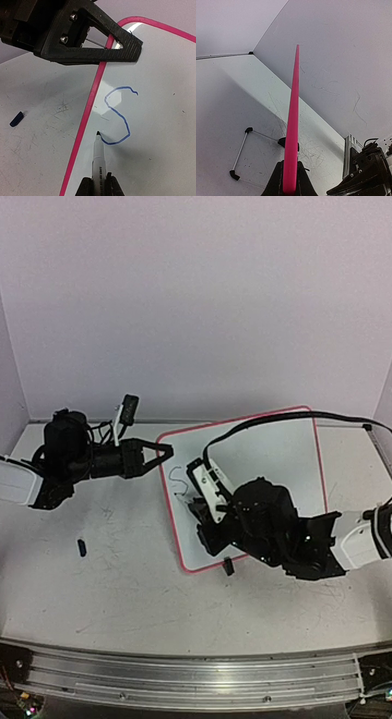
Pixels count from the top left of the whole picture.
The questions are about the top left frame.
The forward offset of the white marker at [98, 162] from the gripper's fingertips along the gripper's axis is 15 mm.
Depth aside, aligning with the white marker at [98, 162] needs a move of 2 mm to the left and 5 mm up.
